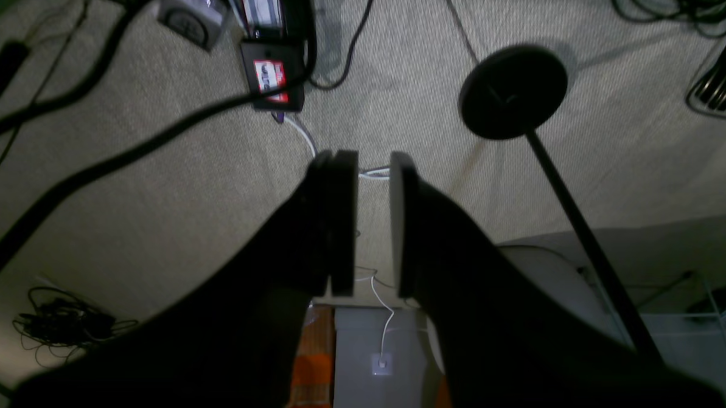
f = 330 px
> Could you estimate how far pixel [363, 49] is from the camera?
29.7 cm
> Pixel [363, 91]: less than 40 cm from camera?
yes
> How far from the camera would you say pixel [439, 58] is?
30.3 cm
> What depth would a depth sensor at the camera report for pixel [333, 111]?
34.1 cm
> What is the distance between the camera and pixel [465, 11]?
27.3 cm
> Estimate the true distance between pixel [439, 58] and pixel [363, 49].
7.0 cm
